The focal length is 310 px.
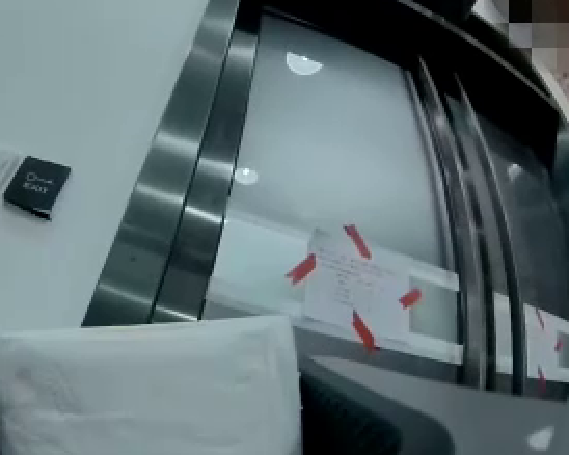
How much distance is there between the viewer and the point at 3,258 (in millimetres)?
317

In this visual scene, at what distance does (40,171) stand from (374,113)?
1.063 meters

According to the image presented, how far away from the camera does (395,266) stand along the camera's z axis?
863 mm

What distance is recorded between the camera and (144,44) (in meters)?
0.591

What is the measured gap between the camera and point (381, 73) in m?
1.275

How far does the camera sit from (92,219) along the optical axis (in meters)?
0.402

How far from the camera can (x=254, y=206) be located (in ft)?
2.461

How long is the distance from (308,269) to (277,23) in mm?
989

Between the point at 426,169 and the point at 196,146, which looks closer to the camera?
the point at 196,146

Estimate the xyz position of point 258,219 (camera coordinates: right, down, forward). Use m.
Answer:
(-0.058, -0.019, 0.741)

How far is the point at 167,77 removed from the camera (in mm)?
572

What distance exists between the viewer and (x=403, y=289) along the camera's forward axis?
33.33 inches

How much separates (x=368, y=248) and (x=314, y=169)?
24.6cm

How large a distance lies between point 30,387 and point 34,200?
42.4cm

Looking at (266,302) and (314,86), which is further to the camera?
(314,86)

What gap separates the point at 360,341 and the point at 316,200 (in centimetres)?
34.9

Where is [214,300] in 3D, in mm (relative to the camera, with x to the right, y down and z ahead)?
(-133, 148, 622)

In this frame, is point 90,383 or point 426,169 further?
point 426,169

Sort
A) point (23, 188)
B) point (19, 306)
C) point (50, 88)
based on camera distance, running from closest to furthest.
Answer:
point (19, 306), point (23, 188), point (50, 88)

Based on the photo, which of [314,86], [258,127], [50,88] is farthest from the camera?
[314,86]

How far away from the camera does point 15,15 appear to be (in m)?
0.474

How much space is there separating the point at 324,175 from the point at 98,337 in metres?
0.847

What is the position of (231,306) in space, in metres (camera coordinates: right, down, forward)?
(-0.100, 0.161, 0.634)
